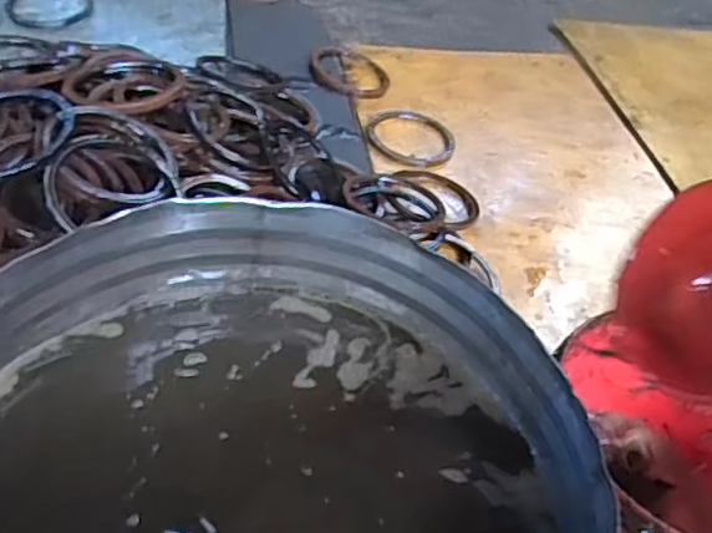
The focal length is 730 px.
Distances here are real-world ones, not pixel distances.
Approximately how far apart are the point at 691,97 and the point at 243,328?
146.4cm

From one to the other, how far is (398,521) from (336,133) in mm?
1015

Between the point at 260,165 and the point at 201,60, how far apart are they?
0.481m

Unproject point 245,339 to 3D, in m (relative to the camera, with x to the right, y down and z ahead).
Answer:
(-0.117, 0.078, 0.777)

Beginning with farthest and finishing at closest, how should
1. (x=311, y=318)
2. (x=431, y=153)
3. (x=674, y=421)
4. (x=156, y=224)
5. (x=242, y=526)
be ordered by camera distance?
1. (x=431, y=153)
2. (x=674, y=421)
3. (x=311, y=318)
4. (x=156, y=224)
5. (x=242, y=526)

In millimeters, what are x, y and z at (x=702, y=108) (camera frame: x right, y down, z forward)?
(829, -376, 1744)

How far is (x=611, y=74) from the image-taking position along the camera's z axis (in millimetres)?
1886

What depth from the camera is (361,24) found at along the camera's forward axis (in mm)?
1956

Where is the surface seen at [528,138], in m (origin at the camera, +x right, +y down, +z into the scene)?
(0.384, -0.284, 1.625)

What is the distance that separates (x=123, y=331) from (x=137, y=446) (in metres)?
0.139

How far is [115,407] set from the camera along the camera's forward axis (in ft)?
2.259

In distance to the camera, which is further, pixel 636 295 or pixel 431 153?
pixel 431 153

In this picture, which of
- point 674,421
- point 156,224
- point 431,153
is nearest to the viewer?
point 156,224

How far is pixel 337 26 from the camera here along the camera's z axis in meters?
1.933

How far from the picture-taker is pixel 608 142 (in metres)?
1.634

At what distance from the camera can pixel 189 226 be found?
2.473 feet

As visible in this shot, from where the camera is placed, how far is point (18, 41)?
1.601 meters

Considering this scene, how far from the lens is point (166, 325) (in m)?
0.777

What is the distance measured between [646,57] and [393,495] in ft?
5.510

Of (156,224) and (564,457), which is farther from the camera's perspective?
(156,224)

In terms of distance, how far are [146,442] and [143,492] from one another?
49 mm

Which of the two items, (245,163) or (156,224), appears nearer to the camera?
(156,224)

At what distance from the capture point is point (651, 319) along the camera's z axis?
654 mm
